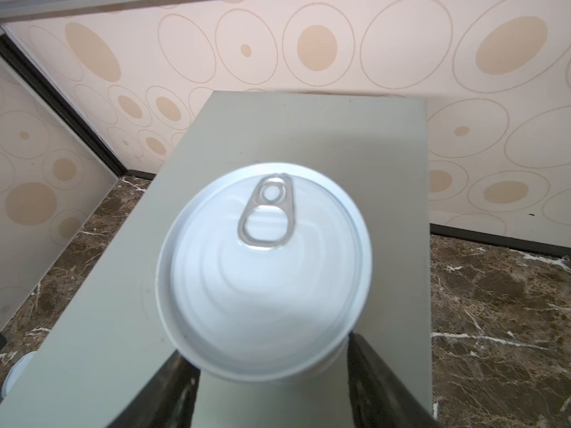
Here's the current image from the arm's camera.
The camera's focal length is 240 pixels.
1. Is pixel (449,243) more distant from the camera than 43 inches?
(1) No (2) Yes
(1) No
2. Tell me how far into the scene pixel (149,167) sits, measured from the camera.
(1) 43.7 inches (2) 29.2 inches (3) 19.6 inches (4) 13.1 inches
(2) 29.2 inches
3. What distance is there between pixel (1,313) and pixel (449,243)?
(1) 41.2 inches (2) 9.1 inches (3) 19.3 inches (4) 87.7 inches
(1) 41.2 inches
4. Which is nearer in depth, pixel (46,196) or pixel (20,24)?
(1) pixel (46,196) (2) pixel (20,24)
(2) pixel (20,24)
5. how far is it pixel (20,24) to pixel (149,167)
(1) 8.3 inches (2) 26.6 inches (3) 14.8 inches
(3) 14.8 inches
6. Need depth of pixel (482,368) from the camera.
(1) 26.2 inches (2) 15.6 inches
(2) 15.6 inches
7. dist pixel (140,174) to pixel (482,368)?
(1) 36.3 inches (2) 22.7 inches
(1) 36.3 inches
